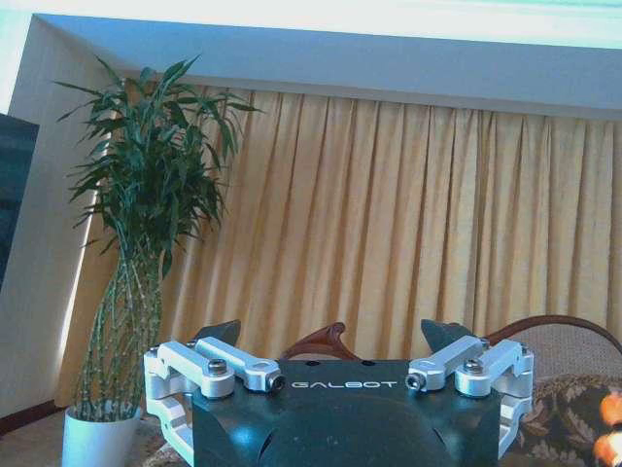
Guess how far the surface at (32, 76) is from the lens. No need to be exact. ~2.1 m.
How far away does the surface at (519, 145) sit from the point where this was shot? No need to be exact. ~2.5 m.
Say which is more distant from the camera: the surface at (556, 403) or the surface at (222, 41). The surface at (222, 41).
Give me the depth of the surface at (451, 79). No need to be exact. ~2.1 m.
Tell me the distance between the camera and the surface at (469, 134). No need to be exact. ~2.5 m.
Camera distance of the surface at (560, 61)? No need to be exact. ~1.8 m.
